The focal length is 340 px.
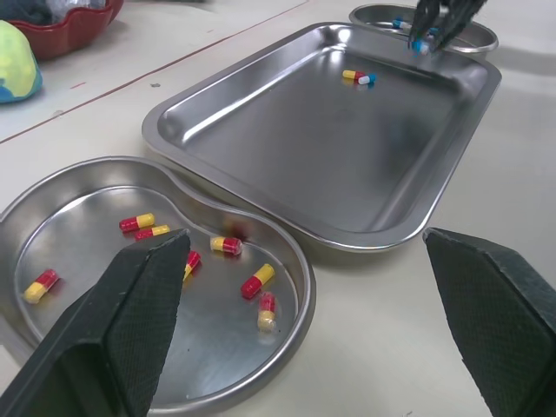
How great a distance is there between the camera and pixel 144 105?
30.2cm

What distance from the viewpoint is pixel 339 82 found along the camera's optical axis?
0.350m

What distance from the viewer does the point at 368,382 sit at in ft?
0.486

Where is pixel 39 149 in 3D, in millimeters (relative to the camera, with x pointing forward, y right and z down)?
(255, -183, -46)

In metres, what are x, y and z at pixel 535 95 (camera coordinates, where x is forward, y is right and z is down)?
(0.338, 0.255, -0.116)

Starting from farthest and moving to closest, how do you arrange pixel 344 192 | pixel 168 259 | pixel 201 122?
1. pixel 201 122
2. pixel 344 192
3. pixel 168 259

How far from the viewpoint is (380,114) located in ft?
1.014

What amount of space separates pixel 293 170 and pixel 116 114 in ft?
0.542

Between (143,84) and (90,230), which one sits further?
(143,84)

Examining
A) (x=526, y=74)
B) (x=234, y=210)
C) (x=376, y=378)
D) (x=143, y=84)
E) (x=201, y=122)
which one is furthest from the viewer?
(x=526, y=74)

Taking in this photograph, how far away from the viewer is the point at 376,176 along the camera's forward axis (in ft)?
0.817

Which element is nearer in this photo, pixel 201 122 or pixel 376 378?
pixel 376 378

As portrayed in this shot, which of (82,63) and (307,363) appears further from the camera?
(82,63)

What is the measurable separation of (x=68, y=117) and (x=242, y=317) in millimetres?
239

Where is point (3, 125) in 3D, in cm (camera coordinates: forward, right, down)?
(27.5, -22.6, -7.0)

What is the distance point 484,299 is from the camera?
0.073 m

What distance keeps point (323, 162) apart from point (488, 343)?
0.650ft

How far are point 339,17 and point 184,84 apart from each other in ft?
0.907

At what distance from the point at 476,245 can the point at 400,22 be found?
48.3 centimetres

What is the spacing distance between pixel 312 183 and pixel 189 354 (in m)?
0.137

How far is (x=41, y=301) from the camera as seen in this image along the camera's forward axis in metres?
0.171

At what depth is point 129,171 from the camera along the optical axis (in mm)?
223

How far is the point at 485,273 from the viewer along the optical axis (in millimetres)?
73
